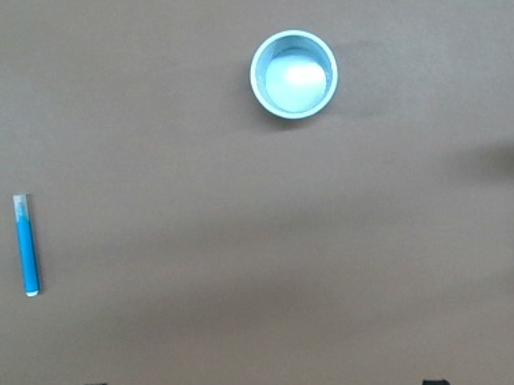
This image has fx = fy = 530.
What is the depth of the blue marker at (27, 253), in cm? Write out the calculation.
Physical size ~ 13.2 cm
Opposite edges: (19, 194), (33, 296)
Size in the image = sqrt((33 - 19)**2 + (296 - 194)**2) = 103 px
Distance from the camera = focal length * physical size / size in the image = 530 * 13.2 / 103 = 67.9 cm
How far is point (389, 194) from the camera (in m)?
0.653
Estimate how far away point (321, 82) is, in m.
0.624
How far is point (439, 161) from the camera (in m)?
0.646
